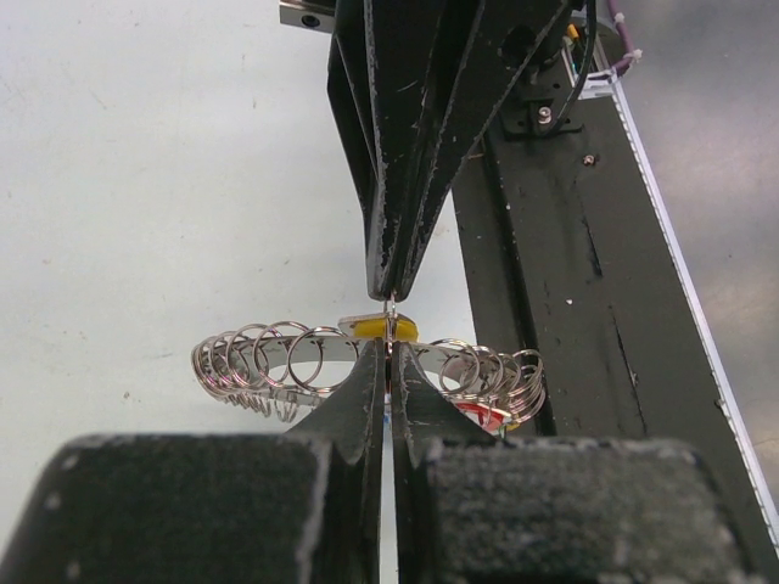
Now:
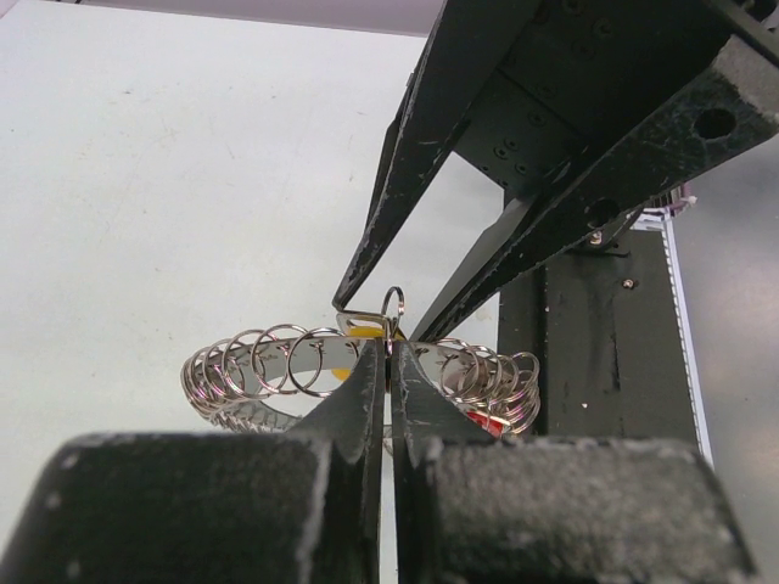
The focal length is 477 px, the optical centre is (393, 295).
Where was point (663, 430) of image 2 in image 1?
[655, 307]
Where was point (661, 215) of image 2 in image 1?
[608, 78]
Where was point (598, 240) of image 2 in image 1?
[547, 118]
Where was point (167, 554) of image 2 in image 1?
on the gripper
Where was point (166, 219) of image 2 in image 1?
[40, 199]
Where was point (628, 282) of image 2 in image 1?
[589, 159]
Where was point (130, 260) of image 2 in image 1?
[9, 258]
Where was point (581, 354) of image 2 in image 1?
[554, 248]
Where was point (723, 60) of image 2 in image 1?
out of view
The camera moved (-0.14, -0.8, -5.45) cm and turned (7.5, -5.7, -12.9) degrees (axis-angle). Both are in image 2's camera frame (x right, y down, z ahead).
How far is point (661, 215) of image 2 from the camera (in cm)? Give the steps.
In image 1: (608, 78)
Lens distortion: small
With the camera's turn undone = (608, 78) rotated by (-7.5, 5.7, 12.9) degrees = (694, 198)
Shift in x = 694 − 661 = 33 px
Pixels from centre = 694 − 393 = 301 px
Depth = (focal length × move right − pixels from centre × move ahead) ÷ shift = (477 × (-0.14) − 301 × (-5.45)) ÷ 33 = (-66.78 − (-1640.45)) ÷ 33 = 1573.67 ÷ 33 = 47.7 cm
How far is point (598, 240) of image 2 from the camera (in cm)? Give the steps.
In image 1: (547, 118)
Lens distortion: small
With the camera's turn undone = (547, 118) rotated by (-7.5, 5.7, 12.9) degrees = (624, 224)
Shift in x = 624 − 598 = 26 px
Pixels from centre = 624 − 393 = 231 px
Depth = (focal length × move right − pixels from centre × move ahead) ÷ shift = (477 × (-0.14) − 231 × (-5.45)) ÷ 26 = (-66.78 − (-1258.95)) ÷ 26 = 1192.17 ÷ 26 = 45.9 cm
